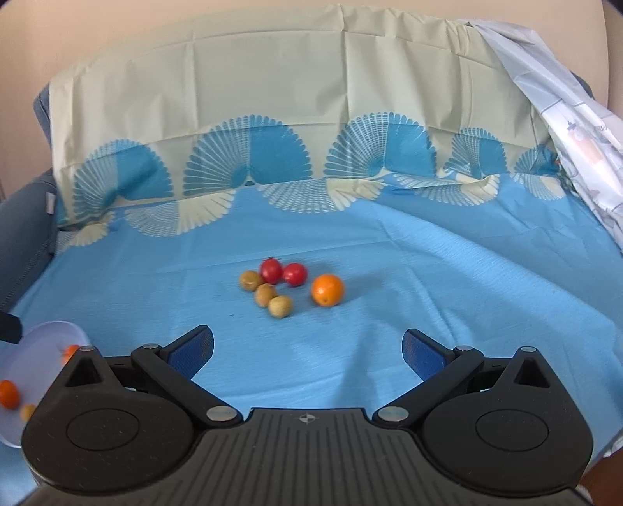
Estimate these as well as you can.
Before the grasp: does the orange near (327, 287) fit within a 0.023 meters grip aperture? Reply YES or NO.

NO

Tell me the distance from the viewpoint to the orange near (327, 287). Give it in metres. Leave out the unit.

0.328

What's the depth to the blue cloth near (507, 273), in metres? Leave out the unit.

0.326

